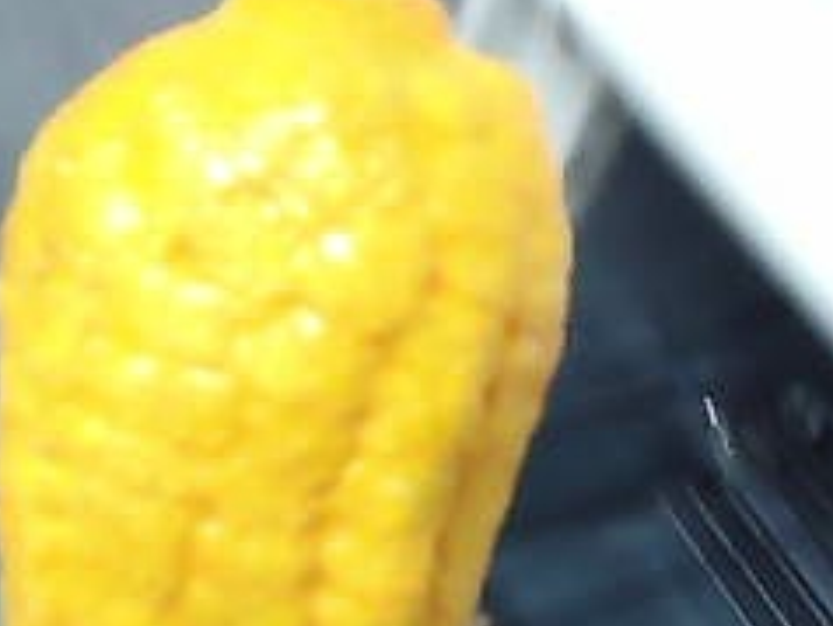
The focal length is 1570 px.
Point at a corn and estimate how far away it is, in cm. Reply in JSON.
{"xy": [285, 274], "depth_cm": 9.2}
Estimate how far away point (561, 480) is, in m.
0.411
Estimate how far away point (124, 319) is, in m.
0.094
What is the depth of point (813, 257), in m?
0.220
